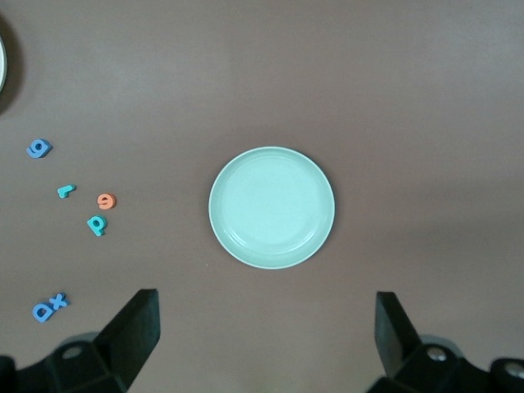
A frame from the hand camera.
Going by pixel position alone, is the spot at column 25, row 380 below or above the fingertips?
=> below
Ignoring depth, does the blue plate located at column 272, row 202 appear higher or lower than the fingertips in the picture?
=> higher
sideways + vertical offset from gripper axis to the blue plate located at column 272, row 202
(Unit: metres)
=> 0.022 left / 0.049 down
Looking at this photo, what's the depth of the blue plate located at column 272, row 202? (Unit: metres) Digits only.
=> 0.598
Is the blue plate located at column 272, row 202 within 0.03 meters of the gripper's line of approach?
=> nope
